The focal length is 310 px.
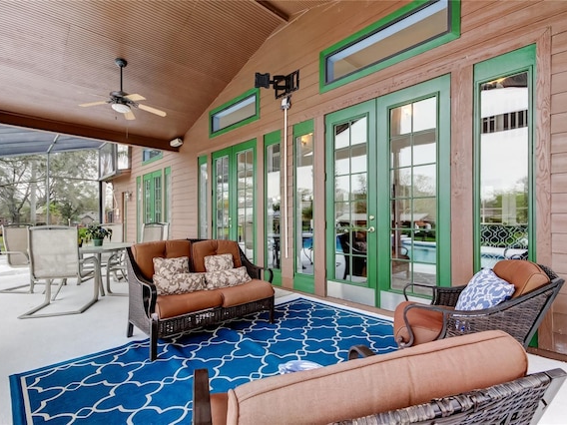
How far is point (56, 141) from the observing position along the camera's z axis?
9.73m

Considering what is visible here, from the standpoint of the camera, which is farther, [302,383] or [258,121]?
[258,121]

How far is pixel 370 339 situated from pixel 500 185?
74.4 inches

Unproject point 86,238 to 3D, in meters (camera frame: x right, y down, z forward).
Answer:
(-3.16, 0.42, 4.99)

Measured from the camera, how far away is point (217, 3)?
4482 millimetres

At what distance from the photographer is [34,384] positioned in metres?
2.16

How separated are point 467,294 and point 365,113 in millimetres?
2522

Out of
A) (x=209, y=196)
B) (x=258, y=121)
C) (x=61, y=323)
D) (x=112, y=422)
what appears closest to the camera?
(x=112, y=422)

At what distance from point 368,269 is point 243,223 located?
2952mm

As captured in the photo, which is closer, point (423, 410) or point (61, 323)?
point (423, 410)

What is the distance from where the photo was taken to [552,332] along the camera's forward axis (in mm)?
2493

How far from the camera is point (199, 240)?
3598 mm

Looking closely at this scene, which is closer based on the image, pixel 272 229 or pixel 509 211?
pixel 509 211

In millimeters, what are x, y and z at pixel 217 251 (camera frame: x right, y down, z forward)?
(-770, 460, 3592)

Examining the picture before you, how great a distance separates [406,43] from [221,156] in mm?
4226

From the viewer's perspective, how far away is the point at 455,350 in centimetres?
77

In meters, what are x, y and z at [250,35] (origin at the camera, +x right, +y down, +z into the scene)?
(-0.58, -3.11, 5.40)

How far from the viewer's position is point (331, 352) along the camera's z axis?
8.49 ft

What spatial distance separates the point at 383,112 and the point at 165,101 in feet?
15.8

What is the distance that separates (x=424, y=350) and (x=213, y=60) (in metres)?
6.14

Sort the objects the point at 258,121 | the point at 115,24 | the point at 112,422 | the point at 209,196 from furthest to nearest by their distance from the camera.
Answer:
the point at 209,196
the point at 258,121
the point at 115,24
the point at 112,422

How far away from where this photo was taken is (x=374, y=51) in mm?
3892

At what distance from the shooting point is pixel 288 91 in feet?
16.2
